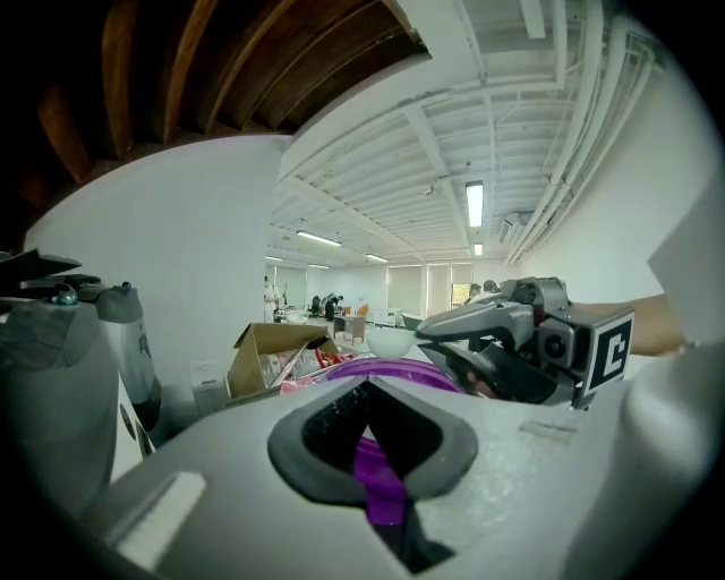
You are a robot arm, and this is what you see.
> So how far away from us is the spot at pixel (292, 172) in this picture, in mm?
1515 millimetres
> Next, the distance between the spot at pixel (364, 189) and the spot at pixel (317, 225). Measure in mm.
1575 millimetres
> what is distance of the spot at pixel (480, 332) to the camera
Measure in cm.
13.0 centimetres
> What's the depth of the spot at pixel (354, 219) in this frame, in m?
2.883 metres
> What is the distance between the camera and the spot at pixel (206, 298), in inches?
33.9 inches
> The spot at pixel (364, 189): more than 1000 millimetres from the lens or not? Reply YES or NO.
YES
